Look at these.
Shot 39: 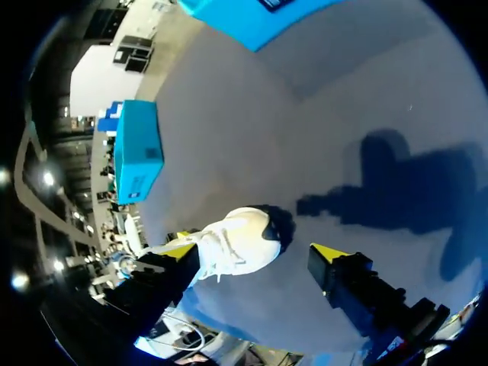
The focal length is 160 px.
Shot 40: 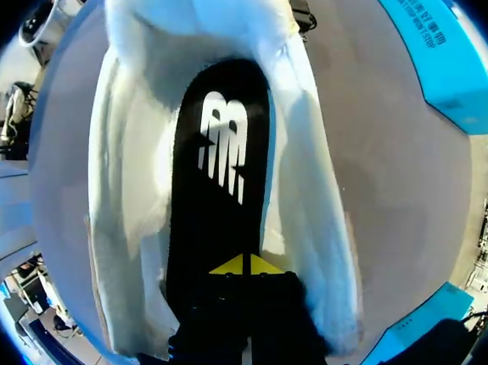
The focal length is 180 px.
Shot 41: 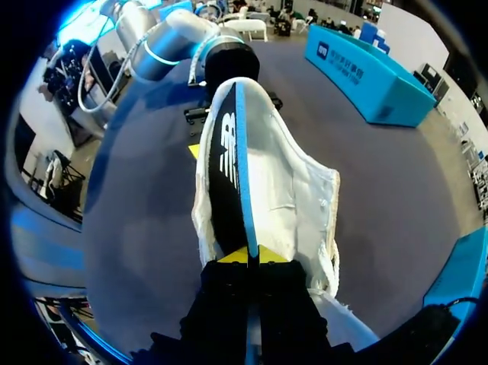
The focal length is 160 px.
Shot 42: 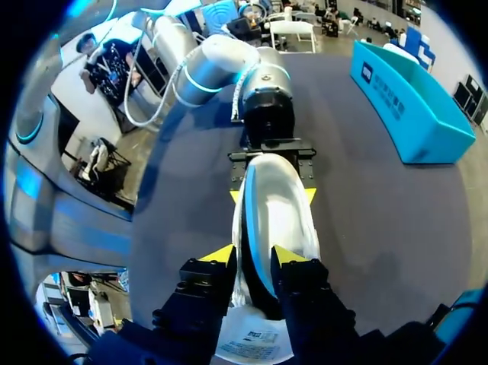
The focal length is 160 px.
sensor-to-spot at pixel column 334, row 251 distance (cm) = 21.2
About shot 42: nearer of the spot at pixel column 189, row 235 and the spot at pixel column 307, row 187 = spot at pixel column 307, row 187
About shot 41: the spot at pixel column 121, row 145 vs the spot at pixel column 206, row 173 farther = spot at pixel column 121, row 145
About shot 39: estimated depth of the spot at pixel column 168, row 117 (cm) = 41.9
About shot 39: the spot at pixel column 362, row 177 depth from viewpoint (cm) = 16.0
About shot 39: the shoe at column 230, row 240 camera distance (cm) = 21.0
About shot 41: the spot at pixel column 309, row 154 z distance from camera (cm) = 23.2
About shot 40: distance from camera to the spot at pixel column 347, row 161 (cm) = 14.0
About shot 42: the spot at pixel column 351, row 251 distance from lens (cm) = 20.5
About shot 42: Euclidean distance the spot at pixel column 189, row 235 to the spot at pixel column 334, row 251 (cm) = 25.3
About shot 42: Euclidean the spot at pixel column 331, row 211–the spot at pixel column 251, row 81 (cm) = 26.1
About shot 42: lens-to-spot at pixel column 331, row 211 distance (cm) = 23.8
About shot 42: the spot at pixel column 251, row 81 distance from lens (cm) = 24.1
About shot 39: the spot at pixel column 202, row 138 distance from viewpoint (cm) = 32.0
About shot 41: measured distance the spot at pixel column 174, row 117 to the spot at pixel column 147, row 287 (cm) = 29.8
